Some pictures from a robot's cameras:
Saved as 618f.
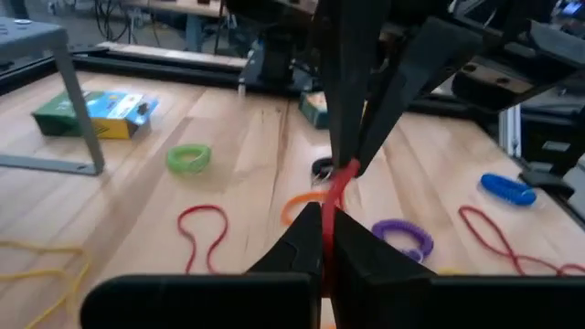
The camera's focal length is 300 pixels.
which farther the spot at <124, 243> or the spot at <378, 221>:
spot at <378, 221>
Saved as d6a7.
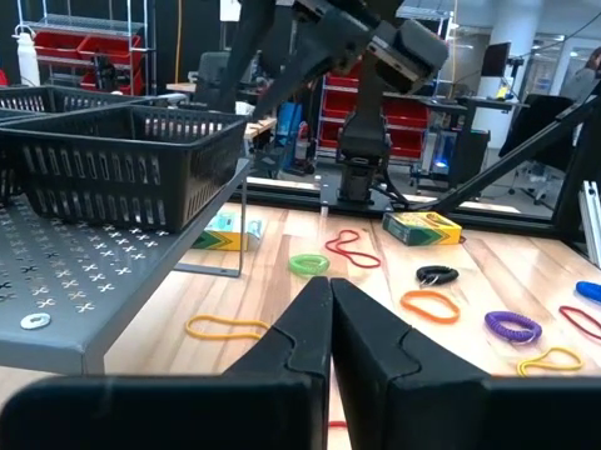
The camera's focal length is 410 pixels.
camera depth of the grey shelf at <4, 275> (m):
0.171
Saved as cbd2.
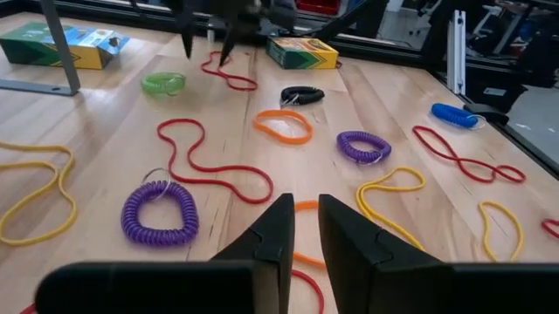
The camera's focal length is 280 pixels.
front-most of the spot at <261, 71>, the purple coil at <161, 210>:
purple coil at <161, 210>
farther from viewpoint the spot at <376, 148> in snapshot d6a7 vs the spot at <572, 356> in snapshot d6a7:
spot at <376, 148> in snapshot d6a7
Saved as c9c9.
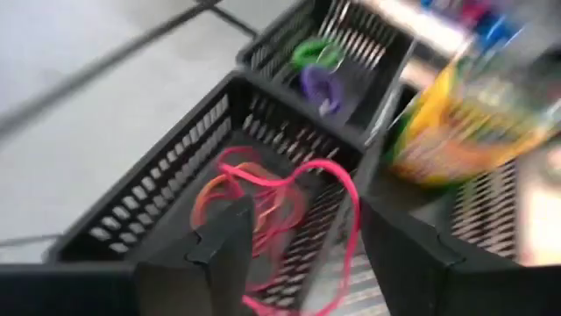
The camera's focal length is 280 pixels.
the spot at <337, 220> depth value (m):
0.172
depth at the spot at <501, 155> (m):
0.202
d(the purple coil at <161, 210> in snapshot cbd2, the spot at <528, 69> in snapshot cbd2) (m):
0.726
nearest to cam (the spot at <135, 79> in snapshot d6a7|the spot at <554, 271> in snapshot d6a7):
spot at <554, 271> in snapshot d6a7
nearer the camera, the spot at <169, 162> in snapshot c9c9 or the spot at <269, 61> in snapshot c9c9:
spot at <169, 162> in snapshot c9c9
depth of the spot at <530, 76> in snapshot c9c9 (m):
0.205
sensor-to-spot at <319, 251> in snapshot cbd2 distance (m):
0.182
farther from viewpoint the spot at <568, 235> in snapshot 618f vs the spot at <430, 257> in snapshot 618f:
spot at <568, 235> in snapshot 618f
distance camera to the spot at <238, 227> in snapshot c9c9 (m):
0.080
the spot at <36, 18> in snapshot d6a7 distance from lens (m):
3.770
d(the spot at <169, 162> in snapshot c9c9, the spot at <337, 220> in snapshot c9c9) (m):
0.110
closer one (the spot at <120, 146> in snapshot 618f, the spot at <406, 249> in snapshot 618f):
spot at <406, 249> in snapshot 618f
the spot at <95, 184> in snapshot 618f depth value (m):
0.283
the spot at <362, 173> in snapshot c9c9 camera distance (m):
0.187
